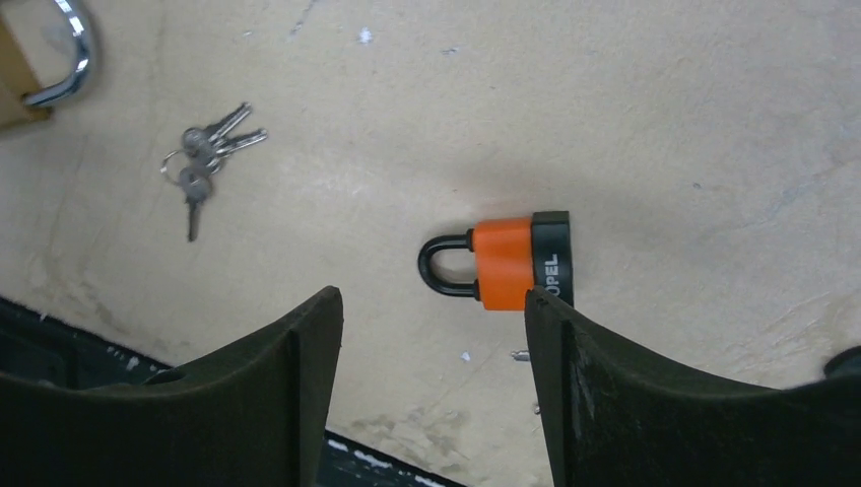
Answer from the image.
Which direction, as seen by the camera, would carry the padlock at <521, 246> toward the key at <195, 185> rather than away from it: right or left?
Left.

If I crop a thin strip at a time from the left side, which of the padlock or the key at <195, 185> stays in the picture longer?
The padlock.

